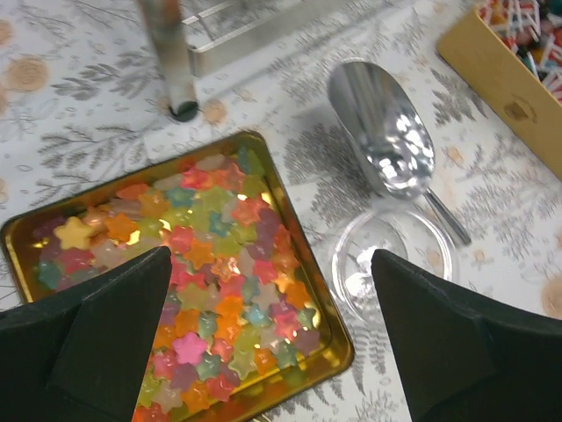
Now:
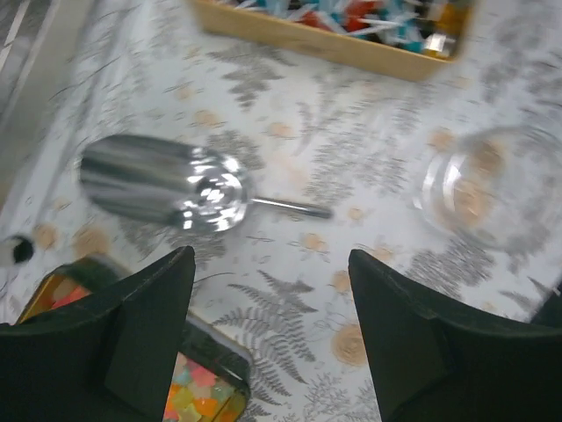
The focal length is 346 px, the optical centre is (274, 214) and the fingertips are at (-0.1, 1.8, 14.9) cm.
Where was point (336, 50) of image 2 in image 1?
[536, 122]
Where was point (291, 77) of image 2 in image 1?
[480, 124]
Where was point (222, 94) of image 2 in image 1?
[427, 102]
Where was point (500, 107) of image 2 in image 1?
out of view
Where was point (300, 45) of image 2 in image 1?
[511, 104]
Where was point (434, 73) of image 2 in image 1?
out of view
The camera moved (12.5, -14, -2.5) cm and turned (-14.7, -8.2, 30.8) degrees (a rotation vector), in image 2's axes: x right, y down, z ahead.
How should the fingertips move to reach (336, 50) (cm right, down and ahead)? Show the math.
Match in image 1: (536, 122)
Lens distortion: small
Corrected for the turn = (536, 122) rotated by (14.7, 8.2, -30.8) degrees = (537, -185)
Shift in y = -185 - 50 = -235 px
Pixels from centre = -185 - 214 = -399 px
Depth = (focal length * move down - pixels from centre * move ahead) / shift = (346 * (-14) - (-399) * (-2.5)) / (-235) = (-4844 - 997.5) / (-235) = -5841.5 / (-235) = 24.9 cm
Right of the camera: about 4.6 cm
Down from the camera: about -11.9 cm
From the fingertips = (right, down, depth) - fingertips = (4.6, -11.9, 24.9) - (-0.1, 1.8, 14.9) = (4.7, -13.7, 10.0) cm
Between the fingers? no
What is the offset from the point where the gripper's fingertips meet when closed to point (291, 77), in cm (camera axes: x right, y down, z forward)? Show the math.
Match in image 1: (480, 124)
Lens distortion: small
Corrected for the turn = (480, 124) rotated by (14.7, 8.2, -30.8) degrees = (467, -131)
Shift in y = -131 - 77 = -208 px
Pixels from centre = -131 - 214 = -345 px
Depth = (focal length * move down - pixels from centre * move ahead) / shift = (346 * (-14) - (-345) * (-2.5)) / (-208) = (-4844 - 862.5) / (-208) = -5706.5 / (-208) = 27.4 cm
Right of the camera = (x - centre x) * depth / focal length = (291 - 274) * 27.4 / 346 = 1.3 cm
Down from the camera = (y - centre y) * depth / focal length = (77 - 214) * 27.4 / 346 = -10.8 cm
From the fingertips = (right, down, depth) - fingertips = (1.3, -10.8, 27.4) - (-0.1, 1.8, 14.9) = (1.4, -12.6, 12.5) cm
Between the fingers? no
